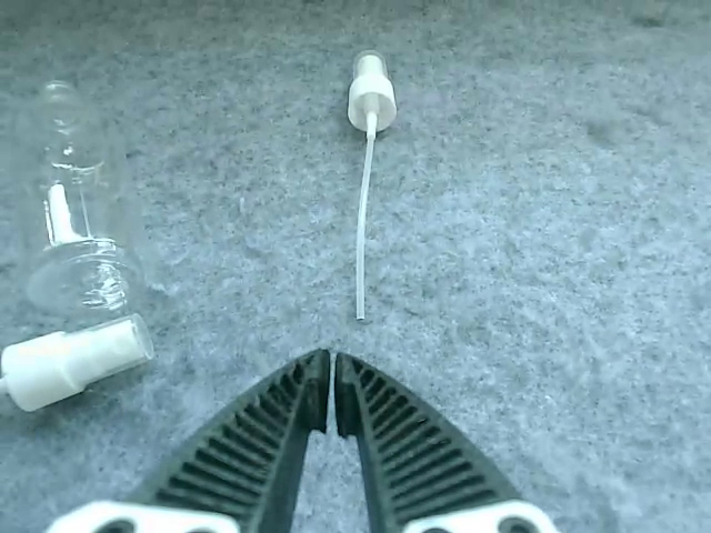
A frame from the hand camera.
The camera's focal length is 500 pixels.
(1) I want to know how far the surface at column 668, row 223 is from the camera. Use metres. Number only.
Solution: 0.215
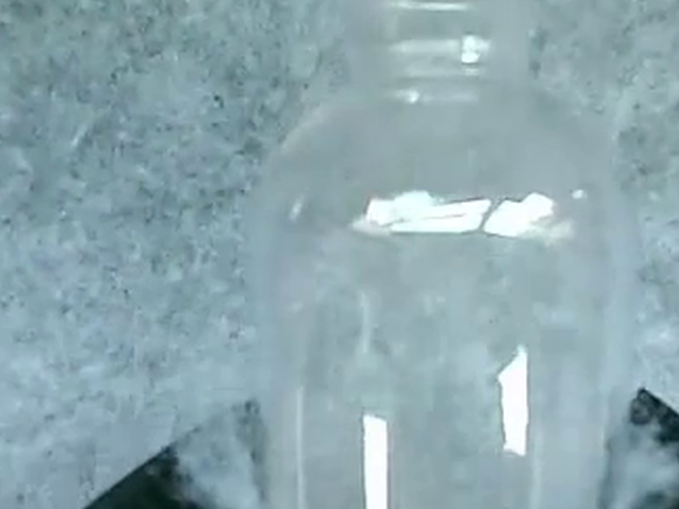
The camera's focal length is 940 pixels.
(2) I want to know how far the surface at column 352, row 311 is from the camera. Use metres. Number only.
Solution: 0.150
